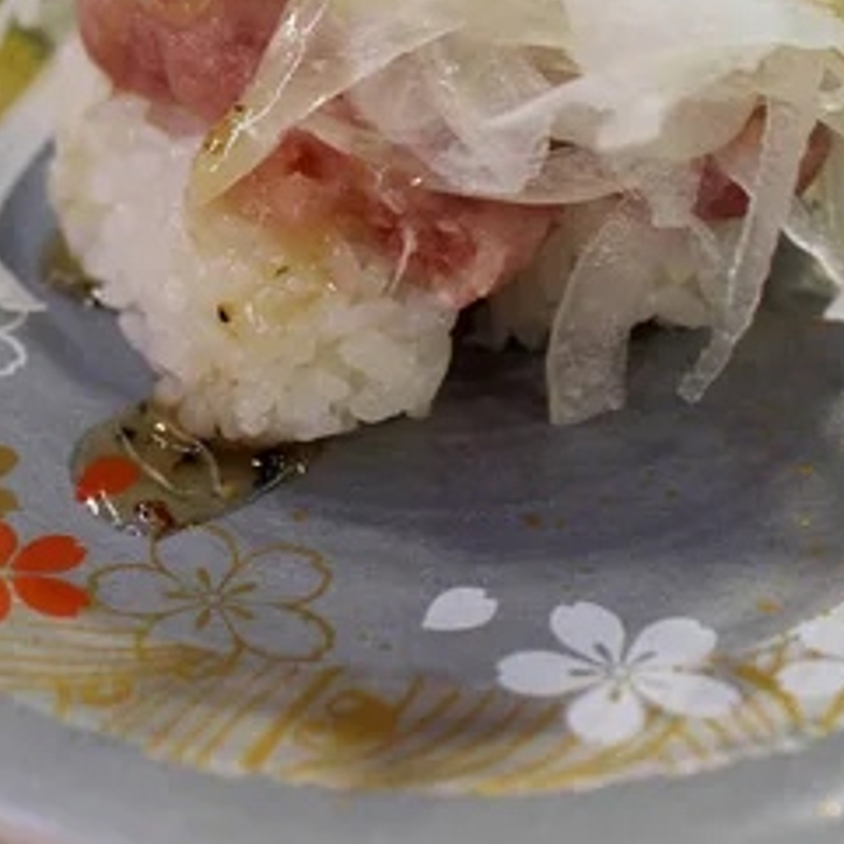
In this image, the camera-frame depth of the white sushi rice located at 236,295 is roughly 21 cm.
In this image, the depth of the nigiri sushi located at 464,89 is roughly 21 cm.
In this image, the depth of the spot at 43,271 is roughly 23 cm.
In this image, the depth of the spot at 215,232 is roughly 21 cm.
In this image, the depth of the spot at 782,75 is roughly 21 cm.
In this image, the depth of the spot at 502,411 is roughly 22 cm.
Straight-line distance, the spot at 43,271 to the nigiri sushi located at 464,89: 5 cm.
